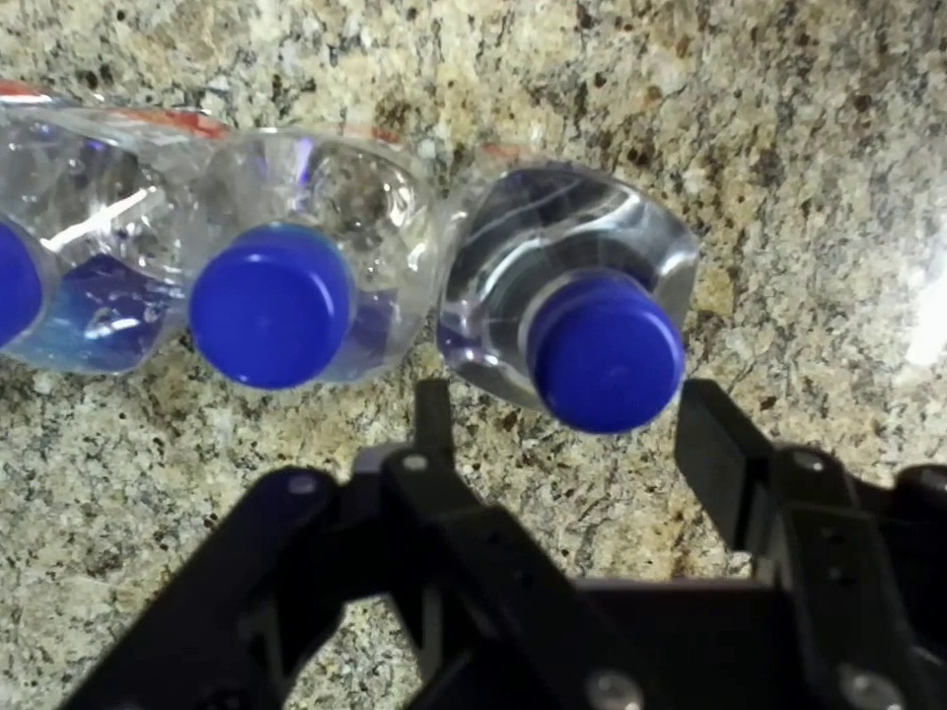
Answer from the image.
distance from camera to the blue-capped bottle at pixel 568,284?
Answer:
Close to 15.4 cm.
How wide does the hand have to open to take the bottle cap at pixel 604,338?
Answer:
roughly 2.9 cm
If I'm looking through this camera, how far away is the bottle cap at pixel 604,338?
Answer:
Close to 13.9 cm.
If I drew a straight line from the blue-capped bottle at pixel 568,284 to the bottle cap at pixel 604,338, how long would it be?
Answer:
Approximately 2.0 cm.
